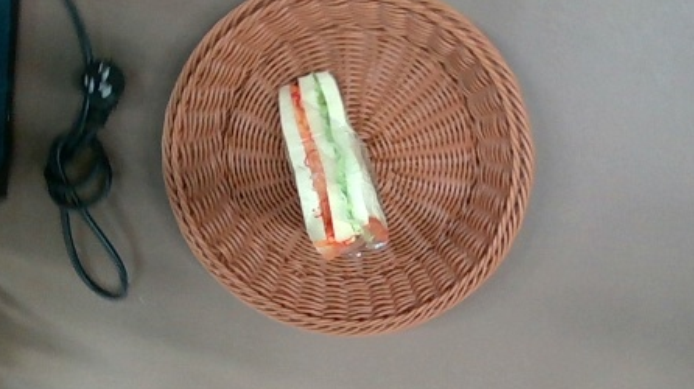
Query: If each had a box made to fit it snugly and you swapped their boxes, which would not fit in its new box, the basket seen at column 448, row 73 or the sandwich?
Result: the basket
Query: Claim one says the basket seen at column 448, row 73 is the smaller object; claim two says the sandwich is the smaller object. Which is right, claim two or claim one?
Result: claim two
